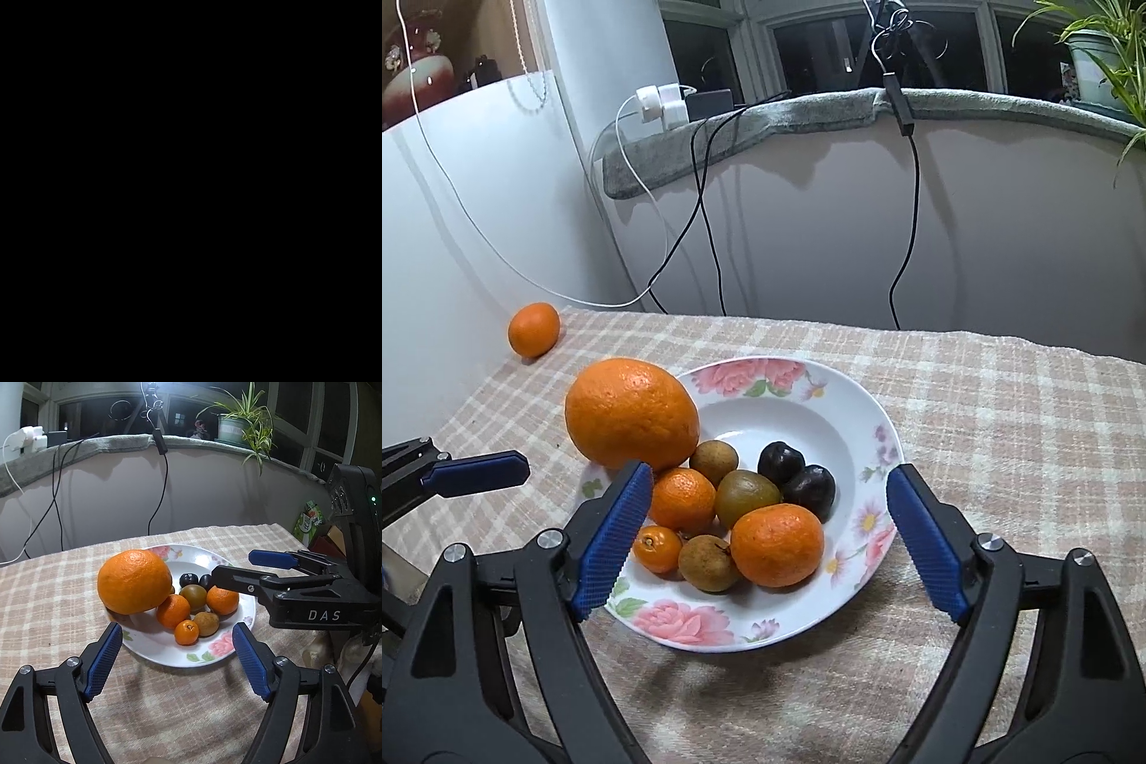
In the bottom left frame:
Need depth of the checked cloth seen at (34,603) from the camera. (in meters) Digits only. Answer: 0.186
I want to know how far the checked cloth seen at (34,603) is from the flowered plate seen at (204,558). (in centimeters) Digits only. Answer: 26.7
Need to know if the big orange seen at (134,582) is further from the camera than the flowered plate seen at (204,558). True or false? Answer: False.
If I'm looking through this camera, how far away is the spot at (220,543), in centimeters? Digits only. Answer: 36.1
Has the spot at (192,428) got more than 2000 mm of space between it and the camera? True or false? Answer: False.
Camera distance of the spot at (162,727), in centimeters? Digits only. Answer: 11.8
